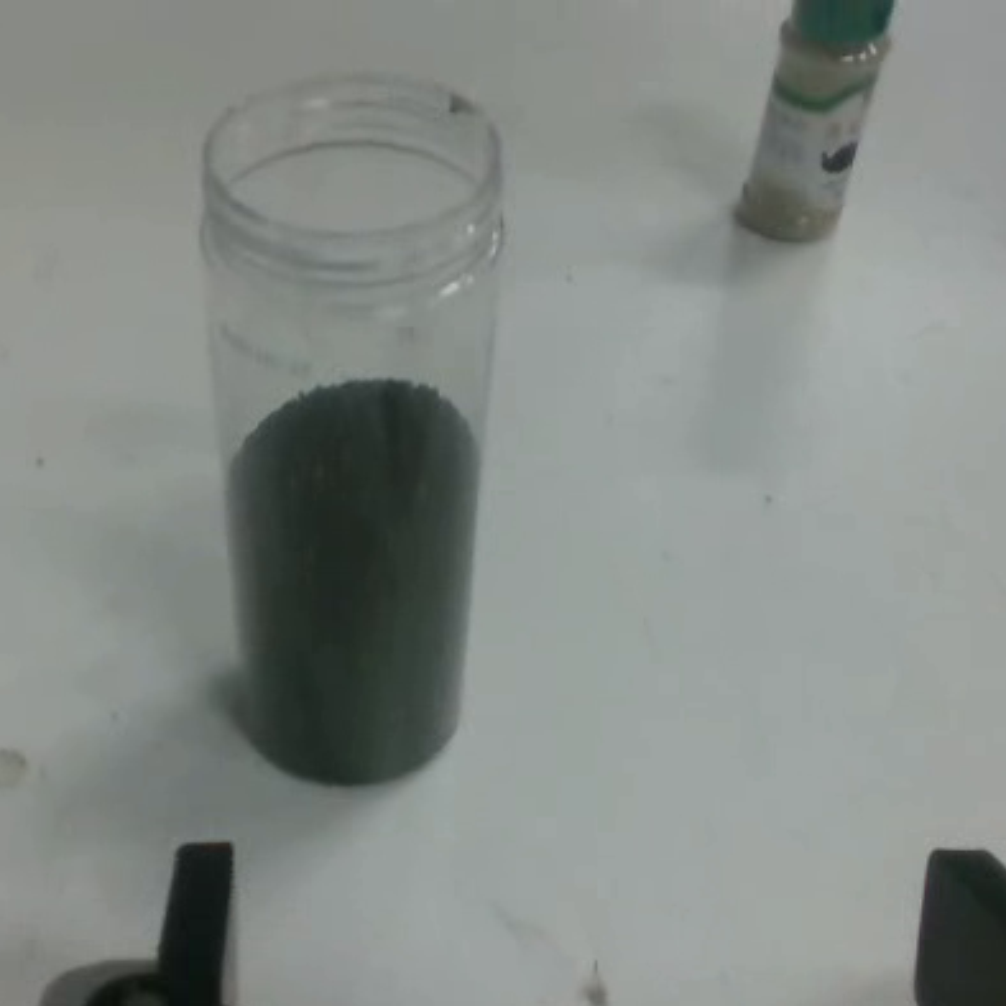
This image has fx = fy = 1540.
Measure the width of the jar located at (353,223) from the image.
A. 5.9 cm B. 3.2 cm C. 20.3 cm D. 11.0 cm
A.
